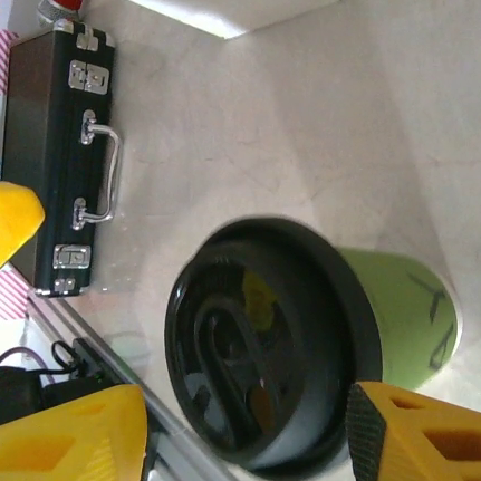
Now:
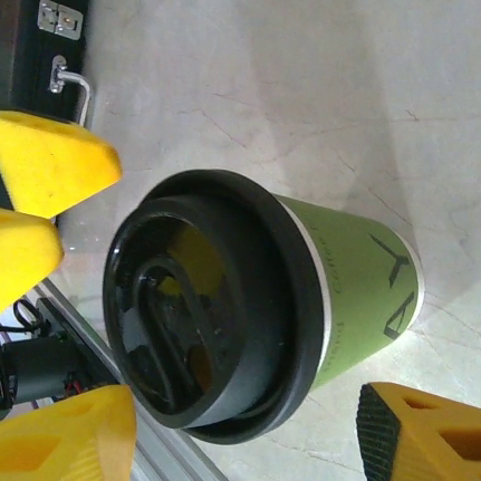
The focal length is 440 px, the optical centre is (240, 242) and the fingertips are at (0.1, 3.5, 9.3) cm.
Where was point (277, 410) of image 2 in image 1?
[336, 450]
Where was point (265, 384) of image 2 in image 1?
[324, 424]
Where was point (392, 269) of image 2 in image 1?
[431, 305]
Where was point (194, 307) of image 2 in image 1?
[253, 348]
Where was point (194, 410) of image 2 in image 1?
[254, 449]
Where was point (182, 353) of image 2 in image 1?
[242, 393]
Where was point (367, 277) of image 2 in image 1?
[410, 314]
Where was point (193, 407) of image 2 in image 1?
[253, 446]
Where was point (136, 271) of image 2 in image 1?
[197, 314]
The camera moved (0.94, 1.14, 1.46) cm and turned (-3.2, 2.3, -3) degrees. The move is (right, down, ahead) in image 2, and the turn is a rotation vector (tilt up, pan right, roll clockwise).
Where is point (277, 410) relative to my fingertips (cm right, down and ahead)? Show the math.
In image 1: (336, 450)
Lens distortion: small
With the camera's turn undone = (336, 450) rotated by (3.2, -2.3, 3) degrees = (306, 423)
Parallax in x = 306 - 277 = 29 px
Pixels from centre = 306 - 240 = 66 px
Depth = (focal length × move right - pixels from centre × move ahead) / parallax = (440 × 0.94 - 66 × 1.46) / 29 = (413.6 - 96.36) / 29 = 317.24 / 29 = 10.9 cm
Right of the camera = (x - centre x) × depth / focal length = (277 - 240) × 10.9 / 440 = 0.9 cm
Down from the camera = (y - centre y) × depth / focal length = (410 - 242) × 10.9 / 440 = 4.2 cm
Offset = (right, down, depth) - fingertips = (0.9, 4.2, 10.9) - (0.1, 3.5, 9.3) = (0.8, 0.7, 1.6) cm
Between the fingers? maybe
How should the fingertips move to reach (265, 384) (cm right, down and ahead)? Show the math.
In image 1: (324, 424)
Lens distortion: small
With the camera's turn undone = (324, 424) rotated by (3.2, -2.3, 3) degrees = (296, 398)
Parallax in x = 296 - 265 = 31 px
Pixels from centre = 296 - 240 = 56 px
Depth = (focal length × move right - pixels from centre × move ahead) / parallax = (440 × 0.94 - 56 × 1.46) / 31 = (413.6 - 81.76) / 31 = 331.84 / 31 = 10.7 cm
Right of the camera = (x - centre x) × depth / focal length = (265 - 240) × 10.7 / 440 = 0.6 cm
Down from the camera = (y - centre y) × depth / focal length = (384 - 242) × 10.7 / 440 = 3.5 cm
Offset = (right, down, depth) - fingertips = (0.6, 3.5, 10.7) - (0.1, 3.5, 9.3) = (0.5, 0.0, 1.4) cm
Between the fingers? maybe
